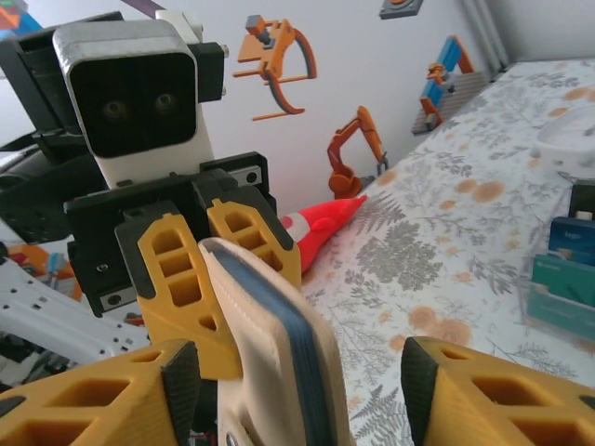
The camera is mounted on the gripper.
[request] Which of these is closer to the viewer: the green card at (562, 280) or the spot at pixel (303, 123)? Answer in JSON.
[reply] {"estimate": "green card at (562, 280)"}
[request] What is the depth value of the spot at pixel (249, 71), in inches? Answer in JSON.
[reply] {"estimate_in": 26.0}
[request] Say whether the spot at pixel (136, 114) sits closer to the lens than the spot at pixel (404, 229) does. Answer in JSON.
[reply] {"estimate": true}
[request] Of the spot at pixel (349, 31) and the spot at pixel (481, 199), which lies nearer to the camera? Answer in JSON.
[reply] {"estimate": "spot at pixel (481, 199)"}
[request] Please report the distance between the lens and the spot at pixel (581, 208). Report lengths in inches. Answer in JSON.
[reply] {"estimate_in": 12.6}
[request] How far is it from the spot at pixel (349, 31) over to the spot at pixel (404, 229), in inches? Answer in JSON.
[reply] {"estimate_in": 15.5}
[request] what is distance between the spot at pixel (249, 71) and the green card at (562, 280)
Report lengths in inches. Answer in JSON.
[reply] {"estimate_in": 22.5}
